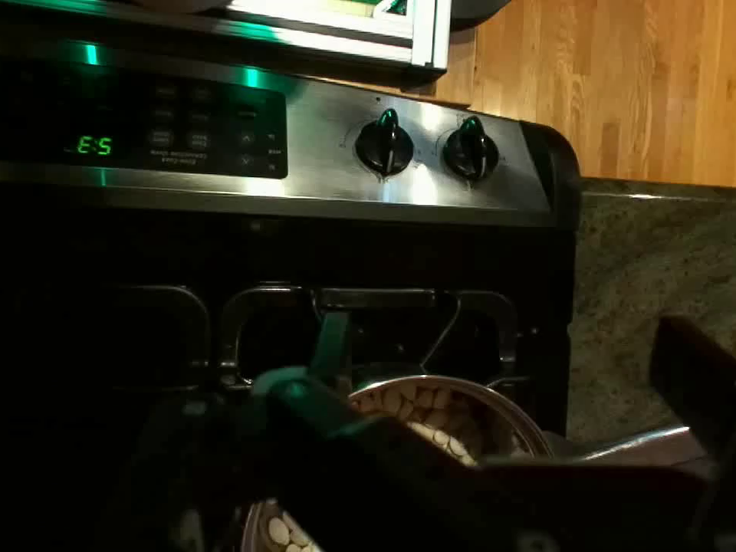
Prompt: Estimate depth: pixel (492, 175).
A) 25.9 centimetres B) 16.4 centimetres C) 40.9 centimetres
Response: C

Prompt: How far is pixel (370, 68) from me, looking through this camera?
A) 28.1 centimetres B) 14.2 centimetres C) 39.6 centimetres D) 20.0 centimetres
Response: C

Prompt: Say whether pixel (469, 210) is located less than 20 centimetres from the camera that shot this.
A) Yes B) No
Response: B

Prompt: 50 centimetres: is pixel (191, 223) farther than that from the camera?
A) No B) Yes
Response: A

